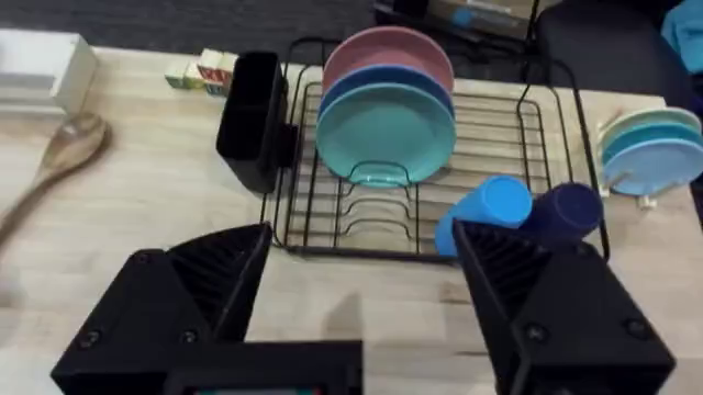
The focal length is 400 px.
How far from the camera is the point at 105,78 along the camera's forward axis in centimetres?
63.0

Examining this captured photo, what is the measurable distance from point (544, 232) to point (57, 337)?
22.53 inches

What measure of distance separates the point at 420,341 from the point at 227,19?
178.9cm

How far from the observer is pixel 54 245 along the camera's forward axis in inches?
20.53

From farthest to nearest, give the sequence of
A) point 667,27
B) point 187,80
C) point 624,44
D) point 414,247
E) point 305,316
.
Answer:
point 667,27 → point 624,44 → point 187,80 → point 414,247 → point 305,316

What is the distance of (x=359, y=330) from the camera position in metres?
0.50

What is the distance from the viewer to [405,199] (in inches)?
22.53

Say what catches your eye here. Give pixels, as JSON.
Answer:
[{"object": "rack", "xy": [331, 247]}]

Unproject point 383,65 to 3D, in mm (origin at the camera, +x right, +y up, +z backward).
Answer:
(31, 143, -454)

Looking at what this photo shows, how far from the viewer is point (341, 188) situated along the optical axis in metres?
0.57

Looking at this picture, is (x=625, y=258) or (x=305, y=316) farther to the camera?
(x=625, y=258)

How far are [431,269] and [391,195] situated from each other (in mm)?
116

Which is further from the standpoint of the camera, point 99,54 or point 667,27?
point 667,27

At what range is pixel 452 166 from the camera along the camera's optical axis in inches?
23.44

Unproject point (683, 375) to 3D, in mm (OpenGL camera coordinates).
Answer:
(403, -227, -494)

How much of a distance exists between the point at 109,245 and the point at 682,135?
2.429 ft

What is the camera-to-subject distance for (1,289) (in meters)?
0.50

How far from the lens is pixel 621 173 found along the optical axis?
543mm
